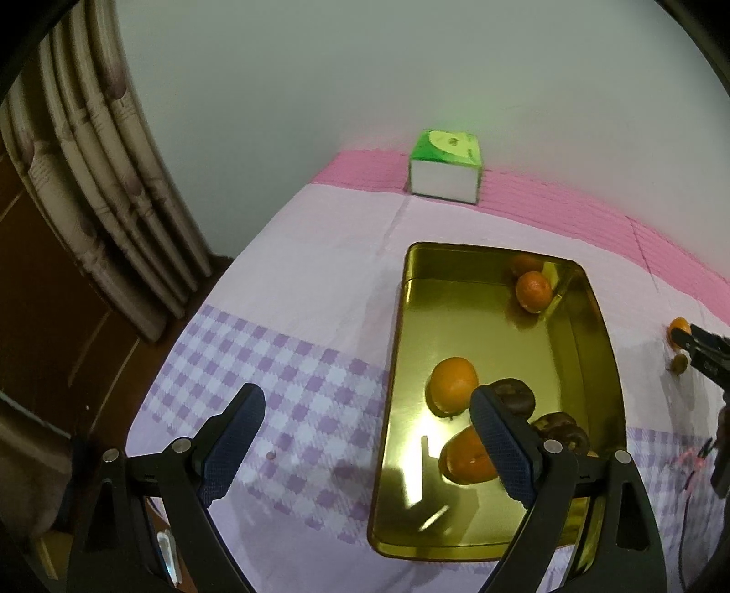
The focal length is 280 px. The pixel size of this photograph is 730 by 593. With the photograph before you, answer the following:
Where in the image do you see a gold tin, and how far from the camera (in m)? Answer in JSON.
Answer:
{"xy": [598, 329], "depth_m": 0.176}

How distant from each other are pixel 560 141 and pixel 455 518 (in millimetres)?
508

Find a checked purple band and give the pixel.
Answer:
[274, 388]

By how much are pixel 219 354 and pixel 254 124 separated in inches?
20.35

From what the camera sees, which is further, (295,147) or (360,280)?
(295,147)

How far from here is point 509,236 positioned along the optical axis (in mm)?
305

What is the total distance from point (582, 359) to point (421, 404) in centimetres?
15.8

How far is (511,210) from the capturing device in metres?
0.337

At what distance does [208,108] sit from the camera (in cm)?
45.9

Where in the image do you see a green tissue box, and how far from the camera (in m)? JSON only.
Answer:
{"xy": [446, 171], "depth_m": 0.321}

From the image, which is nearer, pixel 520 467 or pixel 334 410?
pixel 520 467

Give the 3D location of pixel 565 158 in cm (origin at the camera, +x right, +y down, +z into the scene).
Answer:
(32.8, -24.8, 32.3)

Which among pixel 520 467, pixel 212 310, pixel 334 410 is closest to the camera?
pixel 520 467

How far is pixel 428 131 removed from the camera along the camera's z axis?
1.233ft

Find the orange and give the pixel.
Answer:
[679, 324]

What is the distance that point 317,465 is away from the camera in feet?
0.586

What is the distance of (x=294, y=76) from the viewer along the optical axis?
1.210 feet

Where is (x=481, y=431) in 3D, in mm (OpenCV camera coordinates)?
(45, 48, 96)

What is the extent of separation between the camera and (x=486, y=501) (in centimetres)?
15.0

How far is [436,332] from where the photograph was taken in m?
0.234

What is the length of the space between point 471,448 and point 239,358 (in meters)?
0.204
